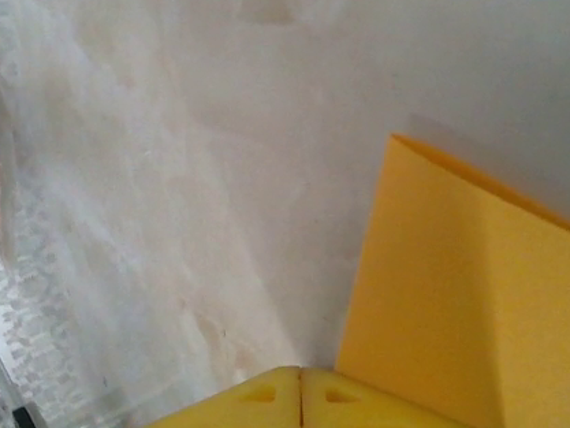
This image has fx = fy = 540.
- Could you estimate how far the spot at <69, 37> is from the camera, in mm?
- Approximately 144mm.
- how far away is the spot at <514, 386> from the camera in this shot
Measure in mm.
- Approximately 63mm.
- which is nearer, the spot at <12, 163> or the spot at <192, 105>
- The spot at <192, 105>.
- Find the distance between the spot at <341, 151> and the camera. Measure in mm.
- Approximately 75mm.
